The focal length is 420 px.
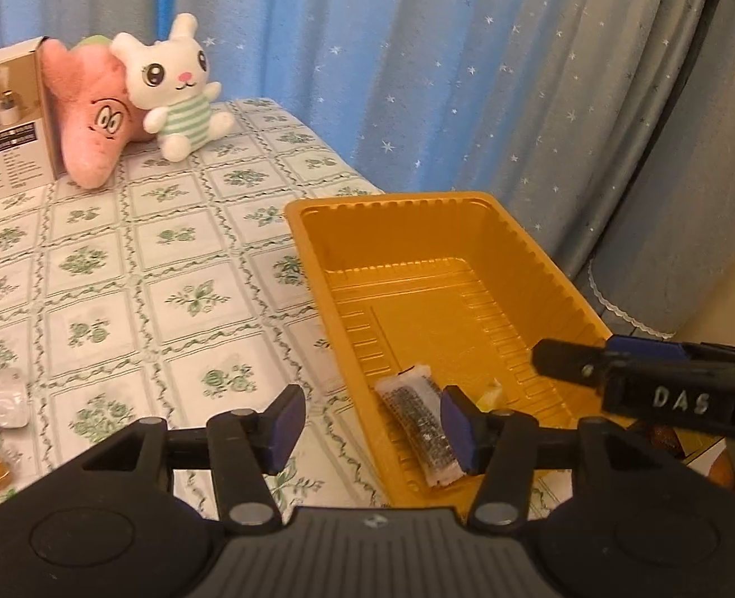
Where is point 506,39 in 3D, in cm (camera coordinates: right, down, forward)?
(30.8, -57.7, 76.8)

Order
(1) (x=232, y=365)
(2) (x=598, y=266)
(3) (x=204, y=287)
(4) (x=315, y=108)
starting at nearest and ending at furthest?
(1) (x=232, y=365) < (3) (x=204, y=287) < (4) (x=315, y=108) < (2) (x=598, y=266)

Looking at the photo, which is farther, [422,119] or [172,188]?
[422,119]

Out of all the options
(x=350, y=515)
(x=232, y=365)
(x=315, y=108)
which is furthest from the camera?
(x=315, y=108)

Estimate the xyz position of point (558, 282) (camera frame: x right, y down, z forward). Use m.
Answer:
(0.162, -0.014, 0.332)

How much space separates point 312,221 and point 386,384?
153mm

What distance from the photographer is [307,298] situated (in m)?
0.361

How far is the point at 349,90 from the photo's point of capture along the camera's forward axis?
781 mm

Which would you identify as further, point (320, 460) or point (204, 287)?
point (204, 287)

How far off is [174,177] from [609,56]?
3.183ft

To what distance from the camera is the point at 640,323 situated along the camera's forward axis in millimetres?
1037

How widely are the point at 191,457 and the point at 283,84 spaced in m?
0.788

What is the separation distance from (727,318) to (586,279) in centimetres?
52.3

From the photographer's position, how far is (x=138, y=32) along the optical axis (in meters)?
0.493

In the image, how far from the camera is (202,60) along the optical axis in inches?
17.45

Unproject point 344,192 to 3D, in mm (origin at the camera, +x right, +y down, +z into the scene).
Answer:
(-27, -123, 476)

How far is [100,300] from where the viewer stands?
0.311 m

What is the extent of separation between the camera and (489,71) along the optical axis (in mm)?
824

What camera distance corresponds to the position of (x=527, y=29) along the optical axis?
748 millimetres

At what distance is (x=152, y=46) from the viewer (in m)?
0.399

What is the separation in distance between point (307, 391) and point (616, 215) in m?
1.134

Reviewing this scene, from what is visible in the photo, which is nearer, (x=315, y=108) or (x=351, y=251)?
(x=351, y=251)

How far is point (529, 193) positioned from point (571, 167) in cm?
14.0
